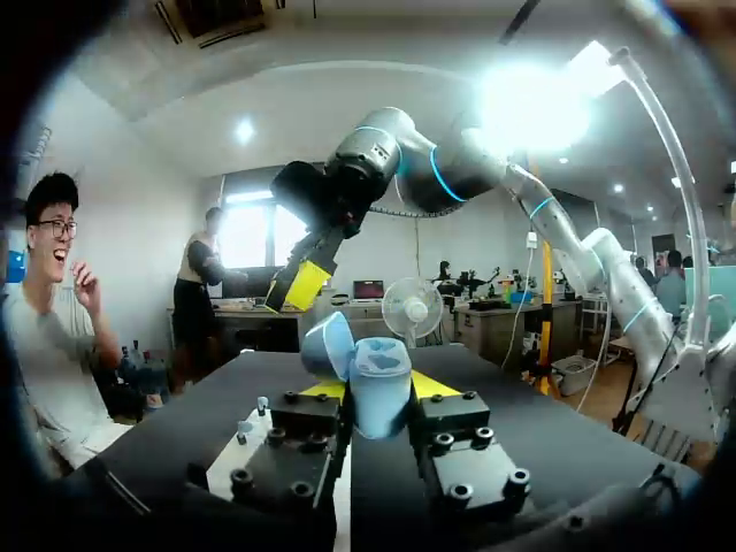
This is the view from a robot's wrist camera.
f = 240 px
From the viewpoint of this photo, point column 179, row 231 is 220 cm away.
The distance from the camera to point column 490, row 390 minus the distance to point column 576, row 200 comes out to -260 cm.
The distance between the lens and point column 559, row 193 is 297 cm.
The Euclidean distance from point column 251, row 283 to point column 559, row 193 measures 462 cm.
